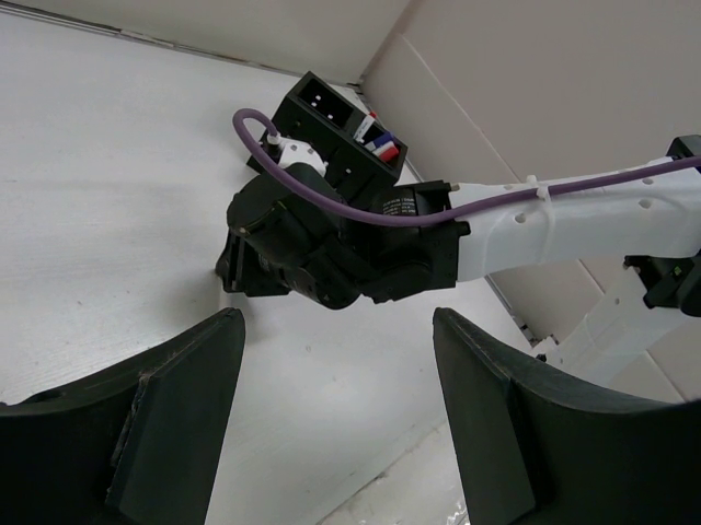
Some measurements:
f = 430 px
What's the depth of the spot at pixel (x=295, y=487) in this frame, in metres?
0.401 metres or so.
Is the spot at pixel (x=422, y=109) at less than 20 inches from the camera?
no
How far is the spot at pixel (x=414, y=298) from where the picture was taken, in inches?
The depth is 26.4 inches.
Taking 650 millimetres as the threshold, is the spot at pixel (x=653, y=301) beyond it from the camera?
no
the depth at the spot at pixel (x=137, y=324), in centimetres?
40.2 centimetres from the camera.
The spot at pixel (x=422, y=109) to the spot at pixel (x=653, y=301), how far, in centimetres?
That's roughly 70.5 centimetres.
